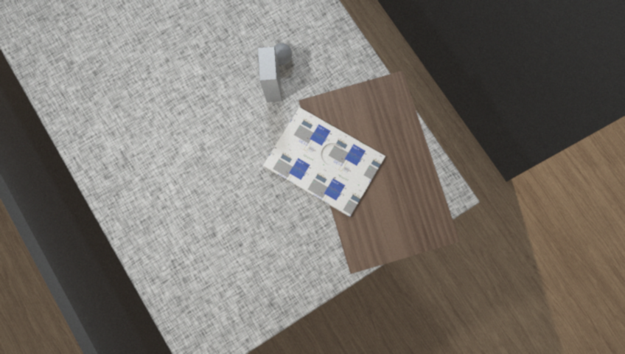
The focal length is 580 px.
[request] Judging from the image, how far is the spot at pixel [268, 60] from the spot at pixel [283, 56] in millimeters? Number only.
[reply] 103
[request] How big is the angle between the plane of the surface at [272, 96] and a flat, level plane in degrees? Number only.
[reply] 90
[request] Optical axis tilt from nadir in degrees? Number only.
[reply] 10
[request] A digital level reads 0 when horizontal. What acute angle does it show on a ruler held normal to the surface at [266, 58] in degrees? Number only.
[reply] 90
